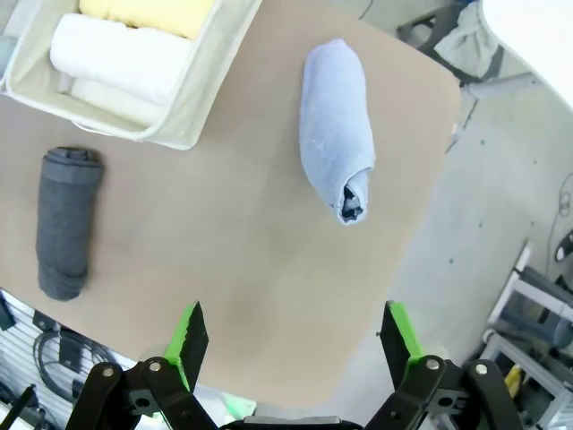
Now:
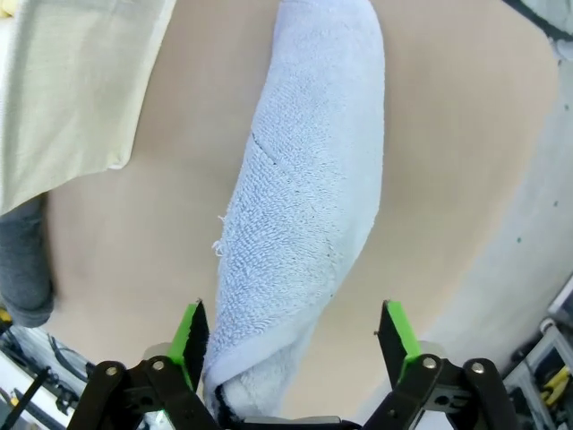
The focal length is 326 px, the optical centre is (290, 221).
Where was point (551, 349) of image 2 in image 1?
[498, 353]
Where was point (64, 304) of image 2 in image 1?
[94, 282]
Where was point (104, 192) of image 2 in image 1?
[166, 169]
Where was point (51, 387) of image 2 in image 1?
[32, 411]
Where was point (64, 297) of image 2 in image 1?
[97, 274]
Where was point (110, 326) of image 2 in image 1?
[142, 297]
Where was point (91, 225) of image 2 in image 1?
[147, 197]
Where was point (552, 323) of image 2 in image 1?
[494, 332]
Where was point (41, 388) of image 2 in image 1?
[19, 417]
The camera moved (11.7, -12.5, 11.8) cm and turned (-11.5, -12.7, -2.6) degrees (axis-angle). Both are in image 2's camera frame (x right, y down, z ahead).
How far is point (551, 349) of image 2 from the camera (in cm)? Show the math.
In image 1: (498, 353)
Lens distortion: too large to triangulate
Depth ≈ 114.9 cm
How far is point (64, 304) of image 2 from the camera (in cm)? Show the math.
In image 1: (94, 282)
Lens distortion: too large to triangulate
Depth ≈ 36.4 cm
